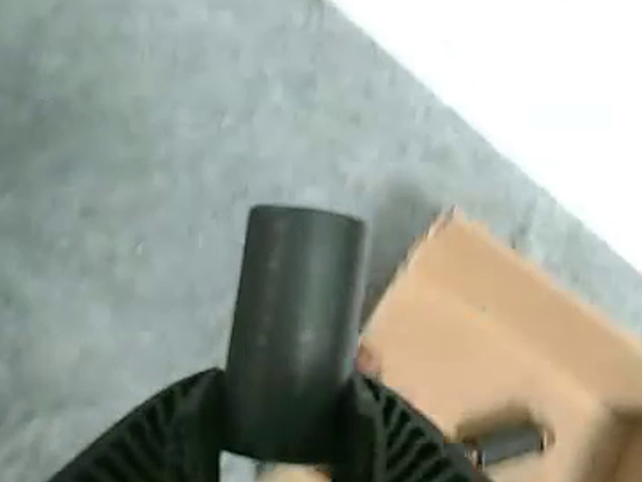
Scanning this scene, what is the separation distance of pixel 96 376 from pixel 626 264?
31.3 centimetres

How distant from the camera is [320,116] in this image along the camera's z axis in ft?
1.486

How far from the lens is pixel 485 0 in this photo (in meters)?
0.426

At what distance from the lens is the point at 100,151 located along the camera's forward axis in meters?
0.400

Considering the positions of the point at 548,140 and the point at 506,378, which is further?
the point at 548,140

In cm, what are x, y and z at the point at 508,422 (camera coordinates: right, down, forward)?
(9.4, 9.2, 40.3)

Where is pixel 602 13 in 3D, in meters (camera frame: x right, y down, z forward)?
(0.137, -0.111, 0.392)

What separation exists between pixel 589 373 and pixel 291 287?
0.335 metres

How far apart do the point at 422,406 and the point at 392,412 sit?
286 millimetres

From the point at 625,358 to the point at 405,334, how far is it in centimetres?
10.8

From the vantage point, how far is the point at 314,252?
12.4 cm

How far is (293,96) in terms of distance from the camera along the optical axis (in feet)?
1.486

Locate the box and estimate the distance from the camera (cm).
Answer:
(534, 351), 42.7 cm

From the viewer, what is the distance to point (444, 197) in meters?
0.456

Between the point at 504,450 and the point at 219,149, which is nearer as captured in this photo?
the point at 504,450

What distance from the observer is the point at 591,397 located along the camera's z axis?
1.399ft

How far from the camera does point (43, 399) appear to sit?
34.3 centimetres

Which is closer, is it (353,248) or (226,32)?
(353,248)
